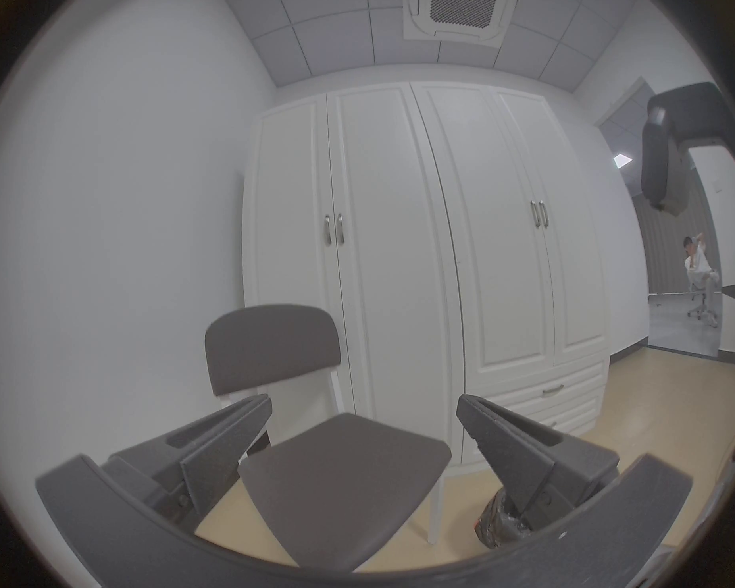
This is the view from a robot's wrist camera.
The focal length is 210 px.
which nearer the spot at (267, 220) or the spot at (350, 439) = the spot at (350, 439)
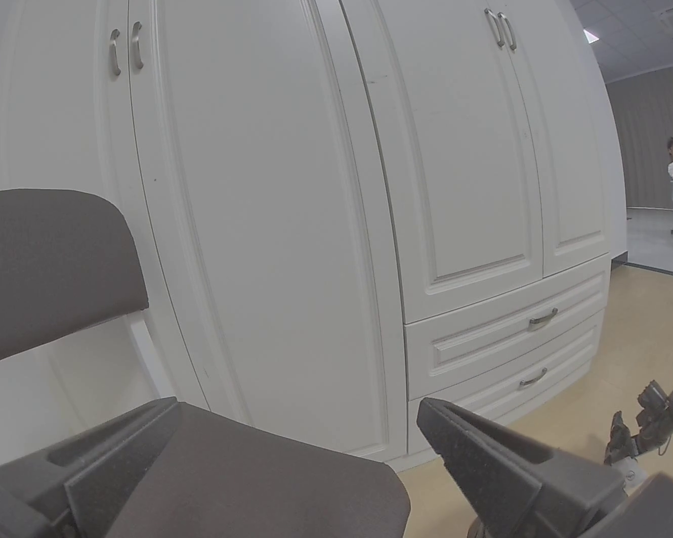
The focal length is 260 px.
which nearer the spot at (270, 364) or the spot at (125, 316) = the spot at (125, 316)
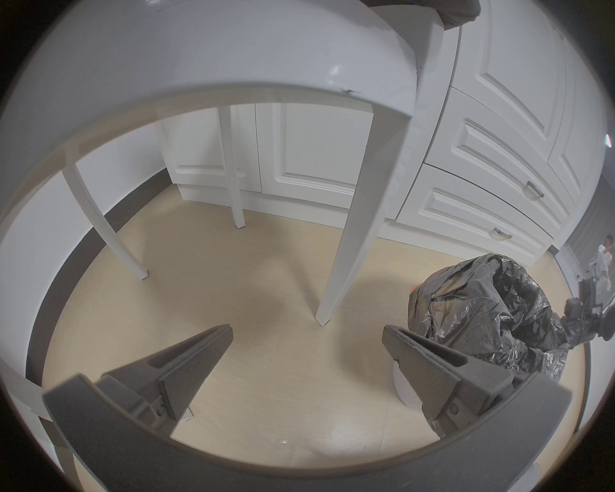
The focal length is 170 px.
which nearer the spot at (193, 360) or the spot at (305, 235) = the spot at (193, 360)
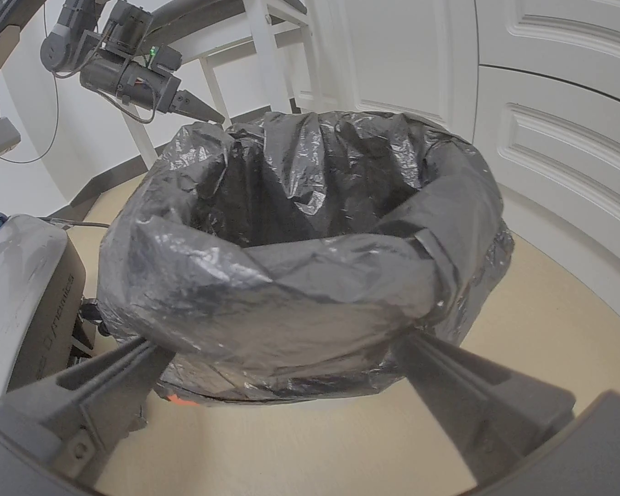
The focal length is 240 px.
which nearer the spot at (106, 159) or the spot at (455, 47) = the spot at (455, 47)
